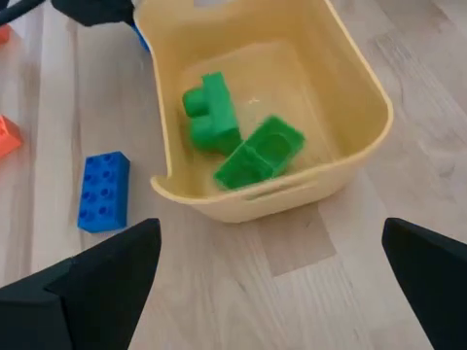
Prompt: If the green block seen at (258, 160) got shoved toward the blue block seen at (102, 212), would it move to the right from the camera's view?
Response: No

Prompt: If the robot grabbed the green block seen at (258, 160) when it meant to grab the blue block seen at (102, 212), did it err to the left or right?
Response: Right

